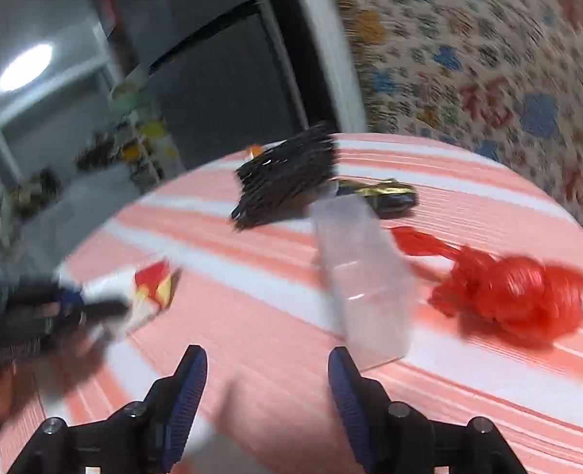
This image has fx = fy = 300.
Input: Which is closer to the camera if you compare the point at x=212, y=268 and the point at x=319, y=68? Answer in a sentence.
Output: Between the point at x=212, y=268 and the point at x=319, y=68, the one more in the foreground is the point at x=212, y=268.
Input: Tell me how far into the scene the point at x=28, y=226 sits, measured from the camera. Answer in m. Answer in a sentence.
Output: The estimated depth of the point at x=28, y=226 from the camera is 2.395 m.
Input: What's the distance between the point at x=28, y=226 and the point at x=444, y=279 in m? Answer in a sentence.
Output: The straight-line distance between the point at x=28, y=226 and the point at x=444, y=279 is 3.767 m.
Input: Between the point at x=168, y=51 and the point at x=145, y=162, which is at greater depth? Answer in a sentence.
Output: Between the point at x=168, y=51 and the point at x=145, y=162, the object deeper in the scene is the point at x=145, y=162.
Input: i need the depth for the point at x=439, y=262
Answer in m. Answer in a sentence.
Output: From where the picture was taken, the point at x=439, y=262 is about 0.194 m away.
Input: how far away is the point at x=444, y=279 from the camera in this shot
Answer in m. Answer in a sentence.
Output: The point at x=444, y=279 has a depth from the camera of 0.180 m.
